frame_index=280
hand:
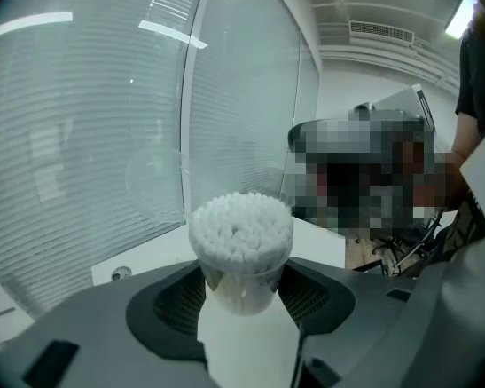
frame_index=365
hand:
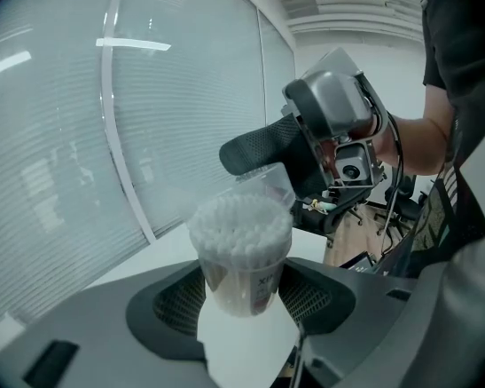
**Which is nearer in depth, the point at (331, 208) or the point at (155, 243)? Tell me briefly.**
Going with the point at (155, 243).

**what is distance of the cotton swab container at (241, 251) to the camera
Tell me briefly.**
Around 5.4cm.

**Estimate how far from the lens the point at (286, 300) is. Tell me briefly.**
Around 7.6cm.

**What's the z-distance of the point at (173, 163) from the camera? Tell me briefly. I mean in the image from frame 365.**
Estimated at 52.3cm.

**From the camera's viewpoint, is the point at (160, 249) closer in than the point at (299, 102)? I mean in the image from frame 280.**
Yes.

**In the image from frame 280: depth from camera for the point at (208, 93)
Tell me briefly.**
Approximately 43.5cm.

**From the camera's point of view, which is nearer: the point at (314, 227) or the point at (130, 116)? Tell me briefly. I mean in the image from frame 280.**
The point at (130, 116), by the look of it.

